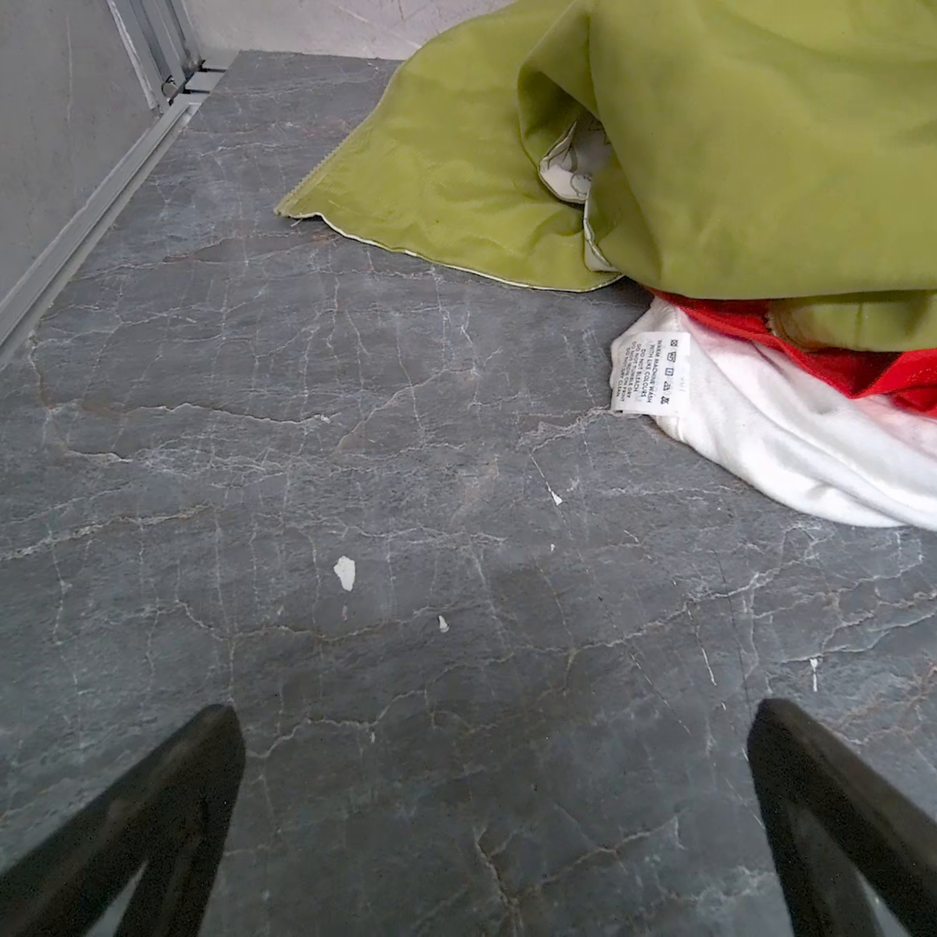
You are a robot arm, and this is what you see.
Say the white cloth at (865, 463) is blown leftward. Does it drift toward the edge or the middle of the image?
=> the middle
If the white cloth at (865, 463) were pushed to the left in the image, would it end up nearer the photo's centre?
=> yes
